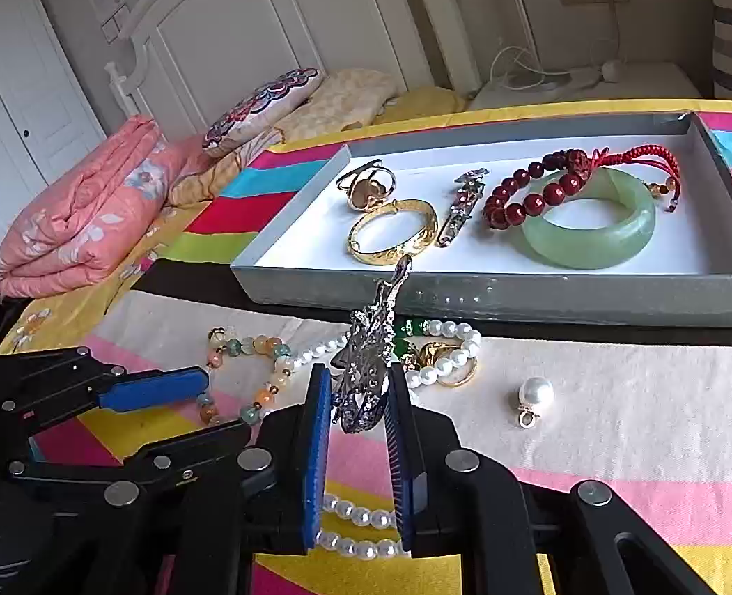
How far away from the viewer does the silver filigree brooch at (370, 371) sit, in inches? Somewhere near 4.7 inches.
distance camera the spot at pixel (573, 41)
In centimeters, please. It's about 82.2 centimeters away.
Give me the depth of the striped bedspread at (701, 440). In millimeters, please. About 114 millimeters from the camera.
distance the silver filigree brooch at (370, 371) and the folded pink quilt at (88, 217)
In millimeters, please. The distance is about 1093 millimeters.
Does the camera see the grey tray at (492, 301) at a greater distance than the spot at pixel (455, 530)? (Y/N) Y
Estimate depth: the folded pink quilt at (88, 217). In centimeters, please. Looks like 92.1 centimeters.
